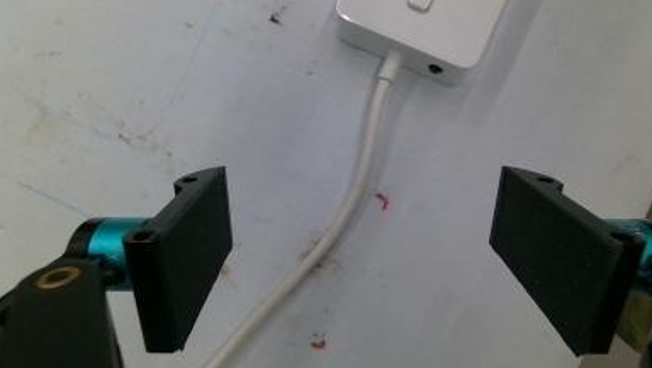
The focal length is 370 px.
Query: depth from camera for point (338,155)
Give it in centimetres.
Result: Approximately 23.1 centimetres.
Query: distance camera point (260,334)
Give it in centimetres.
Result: Its depth is about 22.8 centimetres.
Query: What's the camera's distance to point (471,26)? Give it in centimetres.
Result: That's 20.1 centimetres.
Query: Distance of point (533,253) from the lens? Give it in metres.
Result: Approximately 0.090 metres.
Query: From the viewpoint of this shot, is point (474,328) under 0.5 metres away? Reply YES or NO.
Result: YES
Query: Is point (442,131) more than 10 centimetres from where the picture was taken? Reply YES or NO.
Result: YES
